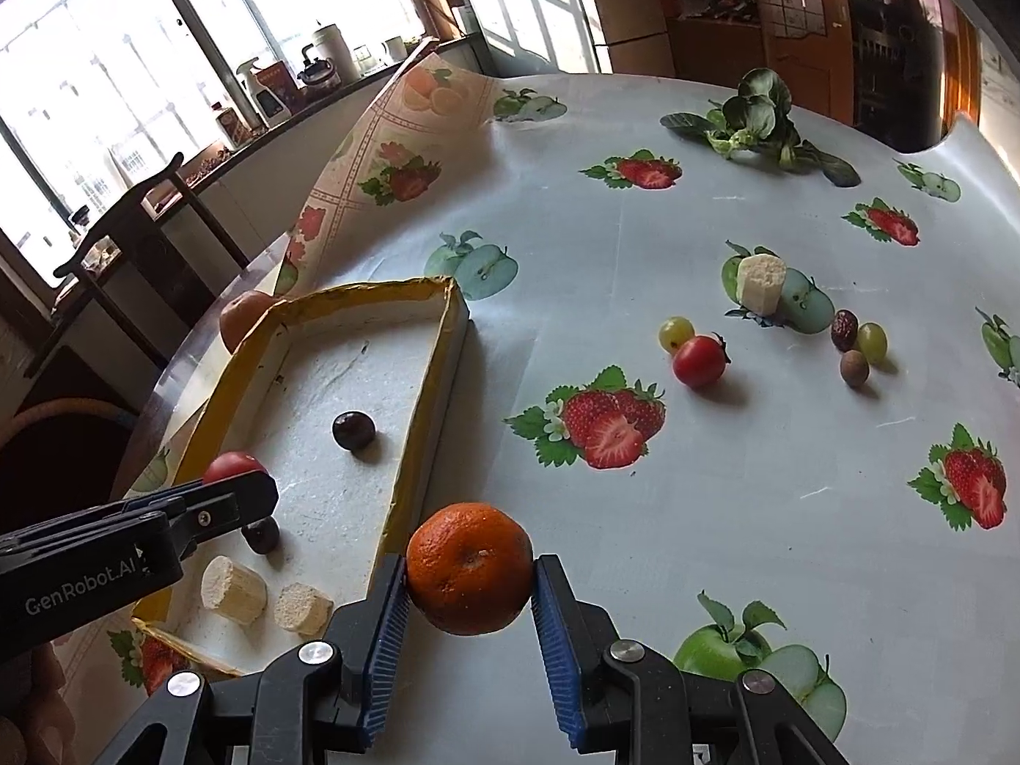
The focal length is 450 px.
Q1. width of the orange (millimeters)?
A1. 33 millimeters.

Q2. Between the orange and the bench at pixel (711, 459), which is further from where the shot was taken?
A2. The bench.

